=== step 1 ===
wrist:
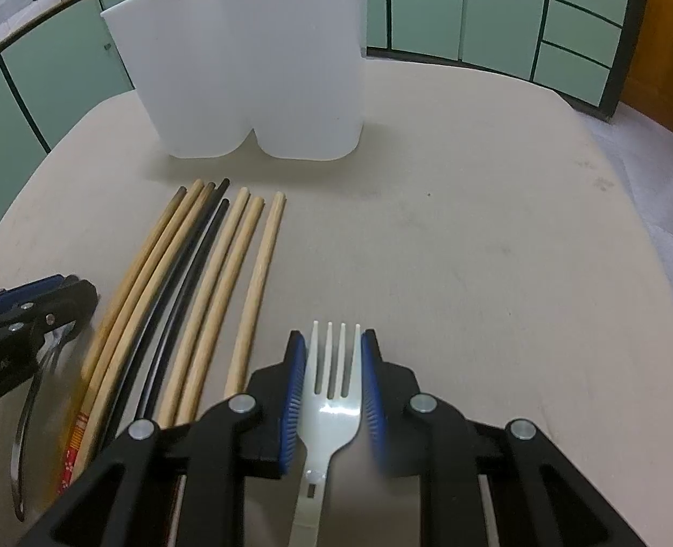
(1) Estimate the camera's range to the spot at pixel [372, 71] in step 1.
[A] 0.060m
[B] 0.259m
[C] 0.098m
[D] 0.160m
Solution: [B]
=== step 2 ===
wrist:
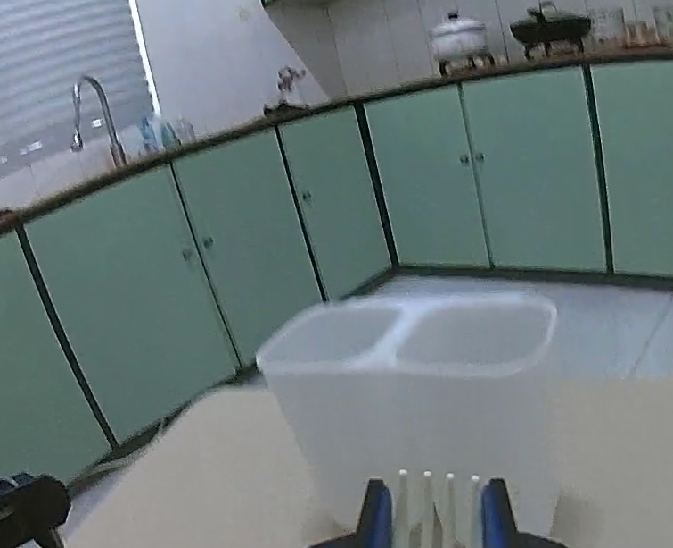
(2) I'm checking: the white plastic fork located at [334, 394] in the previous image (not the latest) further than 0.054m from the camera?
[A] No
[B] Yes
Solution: [B]
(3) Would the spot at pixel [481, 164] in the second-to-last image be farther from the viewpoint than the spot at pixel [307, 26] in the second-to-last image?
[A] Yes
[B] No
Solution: [A]
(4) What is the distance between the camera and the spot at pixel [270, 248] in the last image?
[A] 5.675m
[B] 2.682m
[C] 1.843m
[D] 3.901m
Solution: [C]
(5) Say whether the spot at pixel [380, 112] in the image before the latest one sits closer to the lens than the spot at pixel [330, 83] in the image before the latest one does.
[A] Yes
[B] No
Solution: [B]
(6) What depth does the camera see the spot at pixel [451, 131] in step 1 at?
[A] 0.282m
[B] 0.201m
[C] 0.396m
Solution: [B]
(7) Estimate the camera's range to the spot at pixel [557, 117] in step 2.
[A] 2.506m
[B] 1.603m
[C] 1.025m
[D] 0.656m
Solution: [B]
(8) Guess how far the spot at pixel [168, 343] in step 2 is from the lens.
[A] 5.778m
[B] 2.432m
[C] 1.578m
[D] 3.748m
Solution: [C]
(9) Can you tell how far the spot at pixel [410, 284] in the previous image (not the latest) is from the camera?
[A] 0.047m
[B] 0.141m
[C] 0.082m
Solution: [B]
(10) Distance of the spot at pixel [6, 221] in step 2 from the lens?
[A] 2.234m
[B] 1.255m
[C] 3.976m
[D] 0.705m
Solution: [B]
